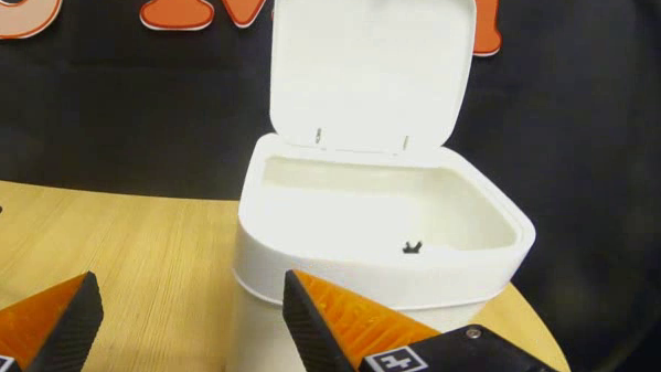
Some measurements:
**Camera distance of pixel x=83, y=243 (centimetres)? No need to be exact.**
48 cm

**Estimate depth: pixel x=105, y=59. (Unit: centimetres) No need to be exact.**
46 cm

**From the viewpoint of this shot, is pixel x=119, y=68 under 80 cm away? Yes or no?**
yes

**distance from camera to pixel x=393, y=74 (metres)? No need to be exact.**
0.33 m

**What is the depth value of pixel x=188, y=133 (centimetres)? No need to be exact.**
56 cm

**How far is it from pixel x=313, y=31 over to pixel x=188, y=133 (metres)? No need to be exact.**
0.36 m

